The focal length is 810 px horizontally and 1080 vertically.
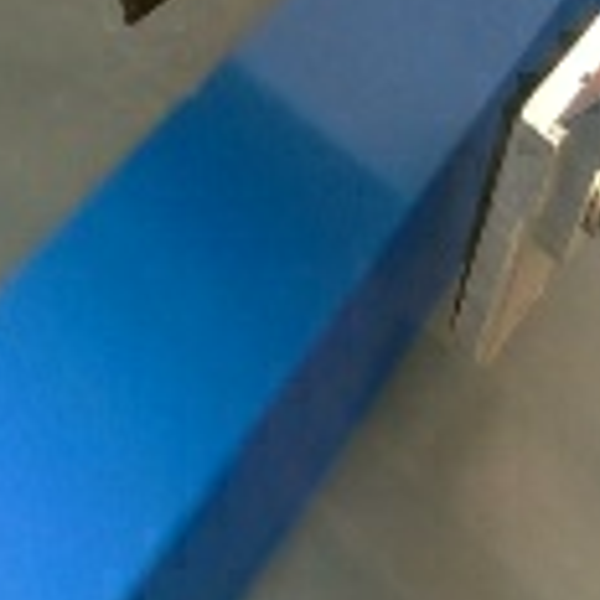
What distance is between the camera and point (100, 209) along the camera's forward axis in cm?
11.5

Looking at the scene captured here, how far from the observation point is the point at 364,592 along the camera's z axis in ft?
0.426

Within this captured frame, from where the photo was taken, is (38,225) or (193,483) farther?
(38,225)

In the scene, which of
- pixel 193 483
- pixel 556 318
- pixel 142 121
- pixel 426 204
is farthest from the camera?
pixel 142 121

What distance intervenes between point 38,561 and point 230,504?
25 millimetres

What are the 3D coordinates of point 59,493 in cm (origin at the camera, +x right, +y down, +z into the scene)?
(-2.8, 1.7, 9.5)

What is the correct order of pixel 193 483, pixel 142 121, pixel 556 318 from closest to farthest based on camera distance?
1. pixel 193 483
2. pixel 556 318
3. pixel 142 121

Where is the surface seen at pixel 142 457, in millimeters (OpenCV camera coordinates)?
(-19, 14, 97)

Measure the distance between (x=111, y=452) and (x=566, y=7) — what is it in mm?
102

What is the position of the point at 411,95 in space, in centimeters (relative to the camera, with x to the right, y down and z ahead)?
(1.8, -2.4, 13.0)

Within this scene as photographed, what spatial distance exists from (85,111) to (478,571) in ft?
0.361

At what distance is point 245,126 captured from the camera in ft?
0.408

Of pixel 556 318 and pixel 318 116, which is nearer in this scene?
pixel 318 116

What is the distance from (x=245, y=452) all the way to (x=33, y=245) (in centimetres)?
7.8

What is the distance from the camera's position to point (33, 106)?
0.178 metres

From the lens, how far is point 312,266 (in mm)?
112

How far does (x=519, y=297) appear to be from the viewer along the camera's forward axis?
0.133 meters

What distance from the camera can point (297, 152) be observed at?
0.122 metres

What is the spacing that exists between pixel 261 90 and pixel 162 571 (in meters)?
0.060

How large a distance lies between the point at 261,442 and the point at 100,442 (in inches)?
0.81

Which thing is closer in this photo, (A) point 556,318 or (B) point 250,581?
(B) point 250,581

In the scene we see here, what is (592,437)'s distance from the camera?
0.476ft

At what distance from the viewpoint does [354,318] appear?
117 millimetres
